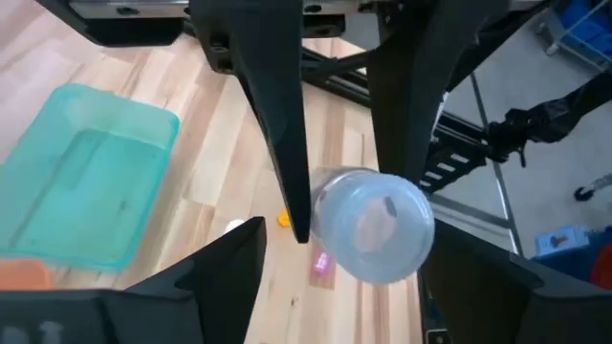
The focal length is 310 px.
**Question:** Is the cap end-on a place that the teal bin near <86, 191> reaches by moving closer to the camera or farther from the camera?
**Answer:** closer

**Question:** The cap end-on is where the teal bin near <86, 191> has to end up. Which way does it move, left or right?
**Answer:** right

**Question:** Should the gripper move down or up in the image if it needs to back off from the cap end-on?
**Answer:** down

